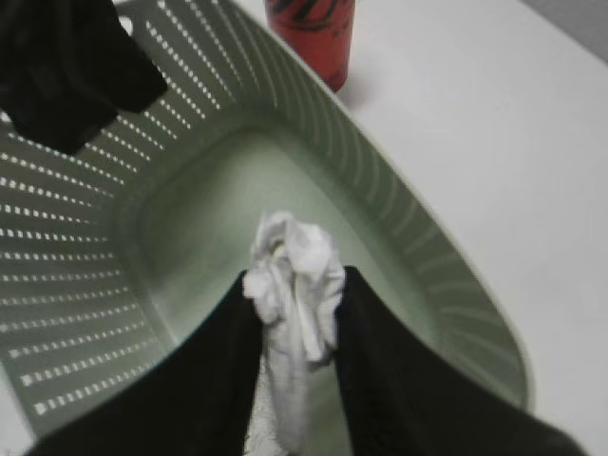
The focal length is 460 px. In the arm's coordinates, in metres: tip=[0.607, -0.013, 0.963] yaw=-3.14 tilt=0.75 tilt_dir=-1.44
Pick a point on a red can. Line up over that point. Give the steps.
Red can: at (311, 34)
Spot straight below the gripper: (301, 308)
Error right in the image ≈ -0.005 m (measured parallel to the ground, though from here the point appears right of the landing spot)
Error up in the image ≈ 0.178 m
Image right, in the arm's axes = (cos(yaw), sin(yaw)) = (cos(-3.14), sin(-3.14)) = (-1.000, -0.002)
Image up, in the arm's axes = (-sin(yaw), cos(yaw)) = (0.002, -1.000)
Move = error right × image right + error up × image up = -0.005 × (-1.000, -0.002) + 0.178 × (0.002, -1.000) = (0.005, -0.178) m
New position = tip + move = (0.607, -0.013) + (0.005, -0.178) = (0.612, -0.191) m
Distance to move = √(0.005² + (-0.178)²) = 0.178 m
Lined up already (within 0.02 m)? 0.178 ≥ 0.02, so no
